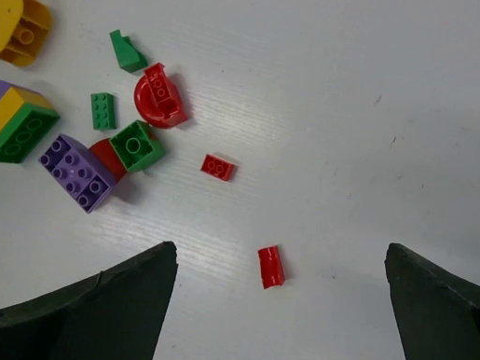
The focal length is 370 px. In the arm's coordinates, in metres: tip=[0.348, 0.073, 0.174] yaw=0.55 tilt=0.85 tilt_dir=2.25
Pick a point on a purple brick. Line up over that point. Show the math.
Purple brick: at (73, 165)
Going straight down, the gripper lands at: (317, 221)
Error right in the picture ≈ -0.195 m
Error up in the picture ≈ 0.045 m
Picture right, in the arm's axes = (cos(yaw), sin(yaw)) = (cos(0.55), sin(0.55)) = (0.853, 0.523)
Picture up, in the arm's axes = (-sin(yaw), cos(yaw)) = (-0.523, 0.853)
Move = error right * picture right + error up * picture up = -0.195 * (0.853, 0.523) + 0.045 * (-0.523, 0.853) = (-0.190, -0.064) m
New position = tip + move = (0.348, 0.073) + (-0.190, -0.064) = (0.158, 0.009) m
Length of the move = sqrt((-0.190)^2 + (-0.064)^2) = 0.200 m
Lined up before moving (within 0.02 m)? 0.200 >= 0.02, so no
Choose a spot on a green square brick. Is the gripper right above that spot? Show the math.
Green square brick: at (137, 146)
Going straight down, the gripper lands at: (317, 221)
Error right in the picture ≈ -0.155 m
Error up in the picture ≈ 0.063 m
Picture right, in the arm's axes = (cos(yaw), sin(yaw)) = (cos(0.55), sin(0.55)) = (0.853, 0.523)
Picture up, in the arm's axes = (-sin(yaw), cos(yaw)) = (-0.523, 0.853)
Move = error right * picture right + error up * picture up = -0.155 * (0.853, 0.523) + 0.063 * (-0.523, 0.853) = (-0.165, -0.027) m
New position = tip + move = (0.348, 0.073) + (-0.165, -0.027) = (0.183, 0.046) m
Length of the move = sqrt((-0.165)^2 + (-0.027)^2) = 0.167 m
Lined up (within 0.02 m)? 0.167 >= 0.02, so no
